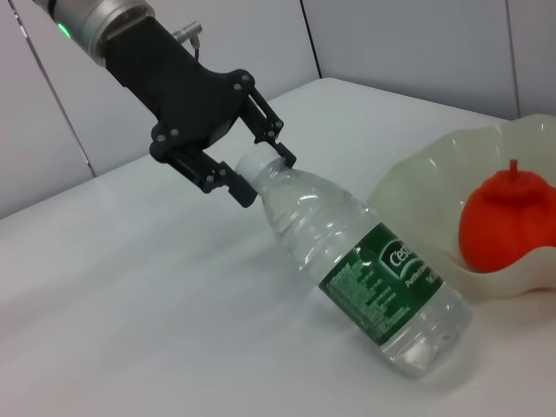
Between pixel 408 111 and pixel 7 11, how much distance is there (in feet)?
1.725

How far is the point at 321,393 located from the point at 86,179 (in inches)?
23.69

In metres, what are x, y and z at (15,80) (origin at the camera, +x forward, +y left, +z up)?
(0.807, 0.345, 0.169)

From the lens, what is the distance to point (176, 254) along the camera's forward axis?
628mm

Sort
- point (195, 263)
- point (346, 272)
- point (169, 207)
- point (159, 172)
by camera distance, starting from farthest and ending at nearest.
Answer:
point (159, 172) → point (169, 207) → point (195, 263) → point (346, 272)

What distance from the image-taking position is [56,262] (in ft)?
2.261

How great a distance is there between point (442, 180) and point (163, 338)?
276mm

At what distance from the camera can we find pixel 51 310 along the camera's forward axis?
601mm

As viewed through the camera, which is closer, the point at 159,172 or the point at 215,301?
the point at 215,301

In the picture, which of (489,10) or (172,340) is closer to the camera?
(172,340)

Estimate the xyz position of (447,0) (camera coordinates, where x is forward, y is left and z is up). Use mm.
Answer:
(707, -194, 239)

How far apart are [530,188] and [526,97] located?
28.8 centimetres

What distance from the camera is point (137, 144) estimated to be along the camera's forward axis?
36.09 inches

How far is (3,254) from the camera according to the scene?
748mm

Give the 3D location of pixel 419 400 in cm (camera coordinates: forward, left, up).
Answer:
(38.1, -8.7, -11.8)

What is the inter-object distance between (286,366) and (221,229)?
0.236 meters

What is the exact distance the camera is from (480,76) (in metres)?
0.721

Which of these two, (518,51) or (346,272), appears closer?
(346,272)

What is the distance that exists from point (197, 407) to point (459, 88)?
1.705 ft

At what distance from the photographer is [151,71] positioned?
413mm

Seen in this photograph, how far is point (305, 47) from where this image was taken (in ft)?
3.271

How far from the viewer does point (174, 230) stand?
0.677m

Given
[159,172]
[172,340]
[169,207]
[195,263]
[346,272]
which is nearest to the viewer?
[346,272]
